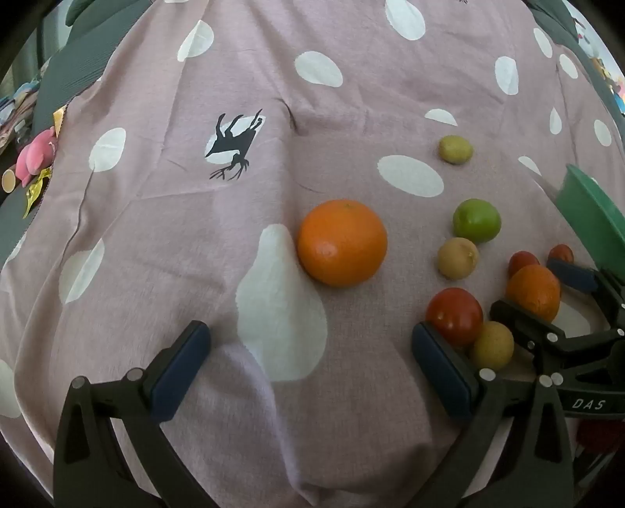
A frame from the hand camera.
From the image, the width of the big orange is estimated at 1.7 in.
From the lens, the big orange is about 4.1 in away.
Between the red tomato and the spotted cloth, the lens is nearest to the red tomato.
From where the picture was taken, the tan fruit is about 3.4 in away.
